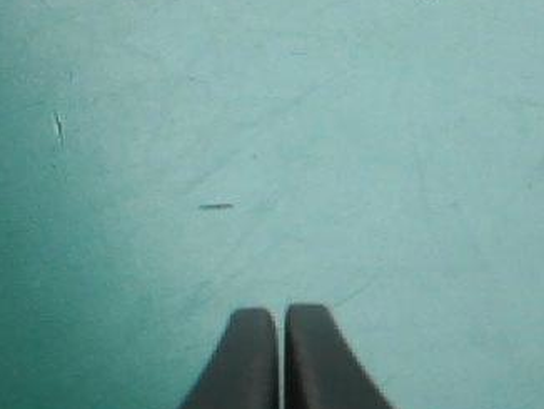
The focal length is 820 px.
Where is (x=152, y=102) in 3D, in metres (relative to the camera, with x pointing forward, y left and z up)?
(0.238, 0.035, 0.030)

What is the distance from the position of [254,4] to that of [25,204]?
90 mm

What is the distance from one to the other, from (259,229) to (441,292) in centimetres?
5.3

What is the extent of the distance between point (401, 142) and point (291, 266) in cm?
4.9

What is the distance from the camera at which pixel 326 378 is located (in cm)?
9.5

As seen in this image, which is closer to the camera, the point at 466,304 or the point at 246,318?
the point at 246,318

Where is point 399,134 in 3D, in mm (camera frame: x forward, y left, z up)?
(241, -37, 21)

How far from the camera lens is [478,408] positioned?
22.4 cm

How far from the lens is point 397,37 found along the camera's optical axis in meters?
0.25

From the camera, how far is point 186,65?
0.24 m

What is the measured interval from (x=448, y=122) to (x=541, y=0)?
0.171ft

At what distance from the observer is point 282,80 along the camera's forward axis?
24.3 centimetres

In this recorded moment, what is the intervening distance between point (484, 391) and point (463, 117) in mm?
78

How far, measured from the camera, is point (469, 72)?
247 millimetres

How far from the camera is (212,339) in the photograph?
0.735ft

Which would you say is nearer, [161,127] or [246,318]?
[246,318]

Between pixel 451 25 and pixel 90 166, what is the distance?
0.12m

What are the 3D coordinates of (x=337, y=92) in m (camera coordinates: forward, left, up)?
(0.243, -0.020, 0.033)

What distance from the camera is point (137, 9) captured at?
245mm

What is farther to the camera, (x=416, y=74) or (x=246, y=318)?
(x=416, y=74)

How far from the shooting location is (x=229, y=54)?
244 mm
